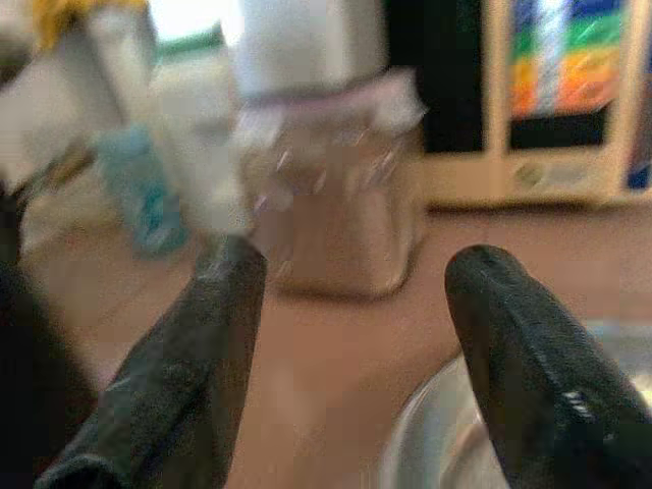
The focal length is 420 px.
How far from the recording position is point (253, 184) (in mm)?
281

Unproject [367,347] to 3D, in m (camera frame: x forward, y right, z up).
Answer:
(0.257, 0.024, -0.064)

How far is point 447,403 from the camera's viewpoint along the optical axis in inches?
6.78

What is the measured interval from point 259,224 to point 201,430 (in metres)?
0.245

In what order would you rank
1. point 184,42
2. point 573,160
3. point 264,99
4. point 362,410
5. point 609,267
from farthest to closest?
point 184,42
point 573,160
point 609,267
point 264,99
point 362,410

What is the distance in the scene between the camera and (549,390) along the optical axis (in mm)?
59

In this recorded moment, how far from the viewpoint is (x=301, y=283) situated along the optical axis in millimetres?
307

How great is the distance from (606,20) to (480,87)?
0.087m

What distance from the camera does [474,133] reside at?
342mm

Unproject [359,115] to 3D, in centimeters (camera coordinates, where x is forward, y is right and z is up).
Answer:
(24.8, 1.9, 7.9)

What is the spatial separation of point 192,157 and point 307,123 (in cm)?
20.2

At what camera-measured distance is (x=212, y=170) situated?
40.6 centimetres

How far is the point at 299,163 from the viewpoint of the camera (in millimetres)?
260

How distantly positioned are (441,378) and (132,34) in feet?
1.655

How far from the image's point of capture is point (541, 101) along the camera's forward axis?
0.312 m

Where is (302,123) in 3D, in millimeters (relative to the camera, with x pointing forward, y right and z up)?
(250, -16, 74)

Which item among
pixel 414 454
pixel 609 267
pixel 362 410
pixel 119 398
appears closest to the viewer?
pixel 119 398

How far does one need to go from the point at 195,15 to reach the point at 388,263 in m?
0.280

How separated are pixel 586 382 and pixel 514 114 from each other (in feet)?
1.030

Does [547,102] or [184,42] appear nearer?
[547,102]

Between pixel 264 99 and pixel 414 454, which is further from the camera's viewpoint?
pixel 264 99

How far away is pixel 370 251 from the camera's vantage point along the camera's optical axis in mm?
271
